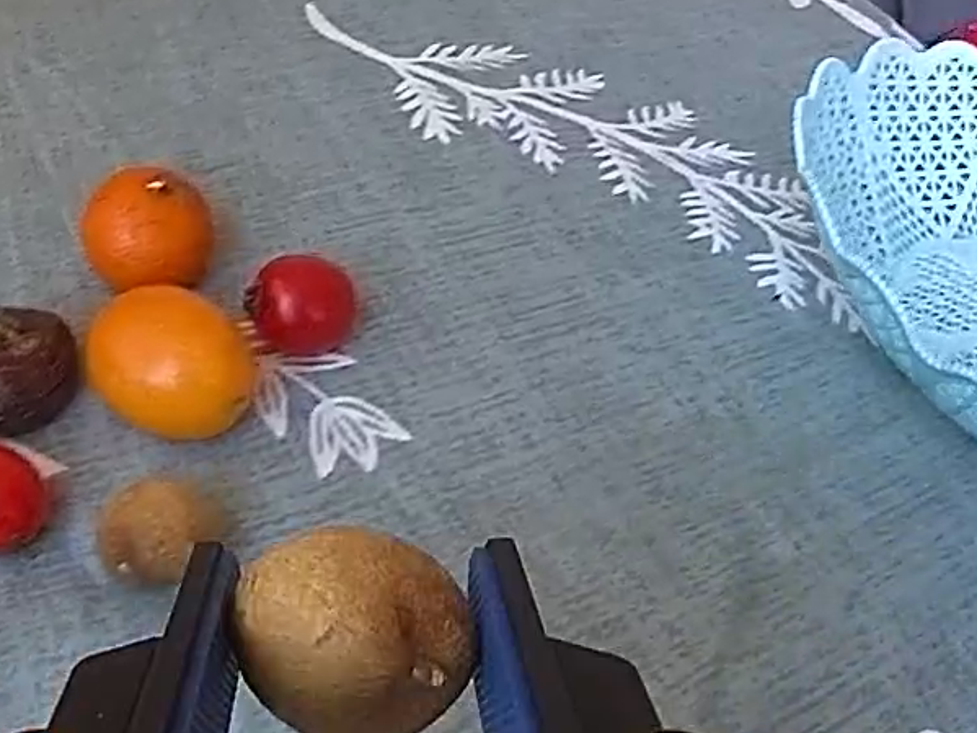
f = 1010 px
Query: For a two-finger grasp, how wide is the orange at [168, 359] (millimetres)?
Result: 45
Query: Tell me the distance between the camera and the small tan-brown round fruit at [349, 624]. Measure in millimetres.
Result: 103
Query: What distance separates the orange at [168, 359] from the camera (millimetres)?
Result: 244
